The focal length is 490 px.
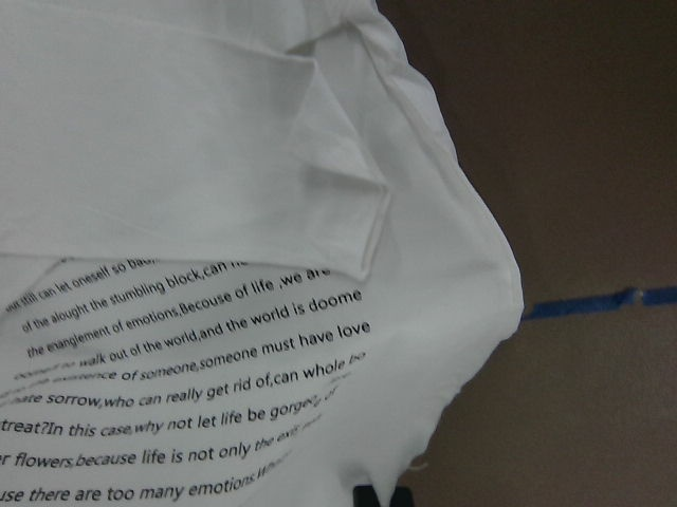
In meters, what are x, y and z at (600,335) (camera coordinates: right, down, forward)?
(0.157, 0.050, 0.294)

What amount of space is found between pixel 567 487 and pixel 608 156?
220 millimetres

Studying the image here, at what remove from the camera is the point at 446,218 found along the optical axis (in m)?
0.265

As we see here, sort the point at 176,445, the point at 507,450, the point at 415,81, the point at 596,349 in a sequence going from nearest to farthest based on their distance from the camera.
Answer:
the point at 176,445 → the point at 415,81 → the point at 596,349 → the point at 507,450

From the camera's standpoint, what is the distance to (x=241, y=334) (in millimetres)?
281

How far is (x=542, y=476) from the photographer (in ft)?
1.086

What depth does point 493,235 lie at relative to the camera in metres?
0.257

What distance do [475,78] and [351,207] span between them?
3.90 inches

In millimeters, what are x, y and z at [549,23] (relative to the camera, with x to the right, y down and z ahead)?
(110, -120, 255)

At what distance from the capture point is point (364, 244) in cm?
27.7

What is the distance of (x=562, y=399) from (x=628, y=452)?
0.054 meters

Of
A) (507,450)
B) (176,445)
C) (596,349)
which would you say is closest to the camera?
(176,445)

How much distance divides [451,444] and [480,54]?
25.4cm

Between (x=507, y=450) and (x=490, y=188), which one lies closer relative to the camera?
(x=490, y=188)

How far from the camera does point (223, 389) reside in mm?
268

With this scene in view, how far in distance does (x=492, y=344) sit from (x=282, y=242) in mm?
126

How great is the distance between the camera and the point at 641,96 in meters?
0.254

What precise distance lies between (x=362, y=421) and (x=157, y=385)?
134 mm

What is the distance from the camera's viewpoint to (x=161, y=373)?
0.279 meters

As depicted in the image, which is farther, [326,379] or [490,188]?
[490,188]

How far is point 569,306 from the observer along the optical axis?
29.4cm

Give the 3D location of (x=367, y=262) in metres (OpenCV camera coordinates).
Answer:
(0.016, 0.006, 0.276)

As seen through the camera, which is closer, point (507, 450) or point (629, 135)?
point (629, 135)
